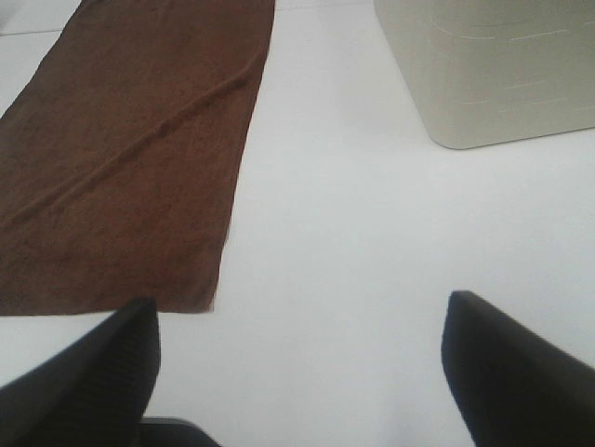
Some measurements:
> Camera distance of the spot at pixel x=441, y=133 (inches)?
~18.7 in.
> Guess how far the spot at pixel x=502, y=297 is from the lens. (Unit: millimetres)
~375 mm.
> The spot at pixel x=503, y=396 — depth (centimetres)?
~9.1 cm.
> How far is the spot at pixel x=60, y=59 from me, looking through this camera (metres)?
~0.662 m.
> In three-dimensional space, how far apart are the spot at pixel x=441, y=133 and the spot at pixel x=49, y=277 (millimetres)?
~403 mm.
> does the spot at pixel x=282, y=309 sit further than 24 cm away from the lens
Yes.
